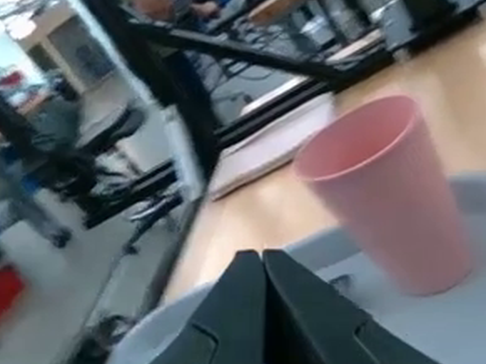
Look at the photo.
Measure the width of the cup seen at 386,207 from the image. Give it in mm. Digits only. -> 64
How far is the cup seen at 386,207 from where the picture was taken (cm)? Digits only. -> 29.8
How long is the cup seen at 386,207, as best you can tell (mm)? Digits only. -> 122
